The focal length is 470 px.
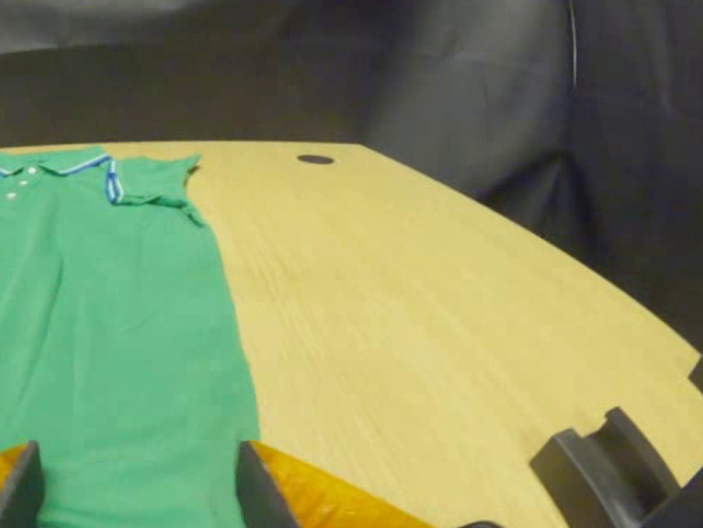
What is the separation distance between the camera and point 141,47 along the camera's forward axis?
1.894 ft

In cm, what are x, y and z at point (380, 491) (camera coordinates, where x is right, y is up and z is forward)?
(2.2, -10.6, 17.4)

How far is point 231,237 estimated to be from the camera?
375 mm

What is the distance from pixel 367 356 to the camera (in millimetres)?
260

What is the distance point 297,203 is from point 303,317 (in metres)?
0.22

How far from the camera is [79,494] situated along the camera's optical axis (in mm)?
127

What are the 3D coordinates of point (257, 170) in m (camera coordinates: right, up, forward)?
(-0.119, 0.139, 0.578)

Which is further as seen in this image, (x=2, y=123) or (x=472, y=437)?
(x=2, y=123)

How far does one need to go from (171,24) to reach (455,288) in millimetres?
589

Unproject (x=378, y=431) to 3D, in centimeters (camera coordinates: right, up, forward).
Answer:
(1.9, -8.8, 20.7)

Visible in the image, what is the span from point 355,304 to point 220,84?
1.767 feet

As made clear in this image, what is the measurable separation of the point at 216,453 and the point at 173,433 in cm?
2.3

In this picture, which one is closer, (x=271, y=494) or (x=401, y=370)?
(x=271, y=494)

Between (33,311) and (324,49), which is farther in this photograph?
(324,49)

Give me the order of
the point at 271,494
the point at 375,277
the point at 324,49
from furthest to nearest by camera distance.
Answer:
the point at 324,49
the point at 375,277
the point at 271,494

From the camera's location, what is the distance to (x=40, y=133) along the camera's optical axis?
59.1 centimetres

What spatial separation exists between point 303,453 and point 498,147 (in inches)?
29.02

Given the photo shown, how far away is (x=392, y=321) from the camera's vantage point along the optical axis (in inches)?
11.73

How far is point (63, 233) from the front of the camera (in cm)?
32.2

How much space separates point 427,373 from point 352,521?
0.16m

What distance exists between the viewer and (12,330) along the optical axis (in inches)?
7.96

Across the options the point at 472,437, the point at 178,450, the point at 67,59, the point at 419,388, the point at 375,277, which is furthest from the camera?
the point at 67,59

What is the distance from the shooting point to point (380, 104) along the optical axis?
772 millimetres
